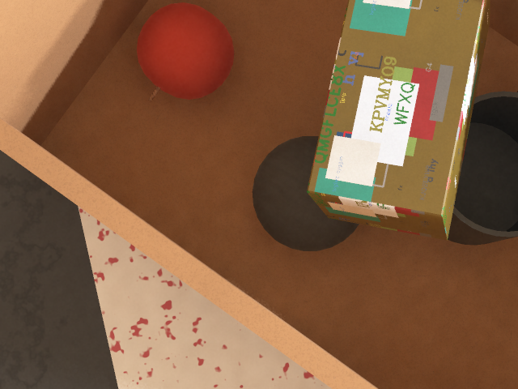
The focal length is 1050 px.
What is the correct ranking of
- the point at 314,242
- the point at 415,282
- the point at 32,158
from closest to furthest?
the point at 32,158 → the point at 314,242 → the point at 415,282

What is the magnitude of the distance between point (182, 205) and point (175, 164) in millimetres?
27

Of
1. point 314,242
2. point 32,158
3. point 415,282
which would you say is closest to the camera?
point 32,158

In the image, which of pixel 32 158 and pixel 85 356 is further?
pixel 85 356

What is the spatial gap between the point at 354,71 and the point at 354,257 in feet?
0.605

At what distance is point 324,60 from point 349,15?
159 mm

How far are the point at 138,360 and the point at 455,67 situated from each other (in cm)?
29.1

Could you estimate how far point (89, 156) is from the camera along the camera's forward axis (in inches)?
27.06

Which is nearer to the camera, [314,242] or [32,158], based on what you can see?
[32,158]

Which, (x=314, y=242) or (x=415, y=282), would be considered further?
(x=415, y=282)

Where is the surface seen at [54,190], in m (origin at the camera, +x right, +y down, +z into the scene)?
(-0.135, -0.002, 0.691)

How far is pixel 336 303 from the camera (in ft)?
2.227

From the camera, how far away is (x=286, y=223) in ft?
2.043

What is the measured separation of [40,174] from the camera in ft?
1.535

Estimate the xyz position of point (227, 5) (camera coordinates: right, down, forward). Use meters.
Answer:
(-0.021, -0.126, 0.698)

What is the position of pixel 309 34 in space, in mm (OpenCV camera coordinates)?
(34, -106, 696)

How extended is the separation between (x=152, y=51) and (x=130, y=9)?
50mm

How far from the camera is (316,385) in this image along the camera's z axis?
676 millimetres

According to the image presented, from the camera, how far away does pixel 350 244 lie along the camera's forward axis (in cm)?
68.2

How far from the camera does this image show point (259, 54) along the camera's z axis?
69.4 cm

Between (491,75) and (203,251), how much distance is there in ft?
0.731

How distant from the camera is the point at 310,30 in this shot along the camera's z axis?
696 mm

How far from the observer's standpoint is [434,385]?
0.674 metres
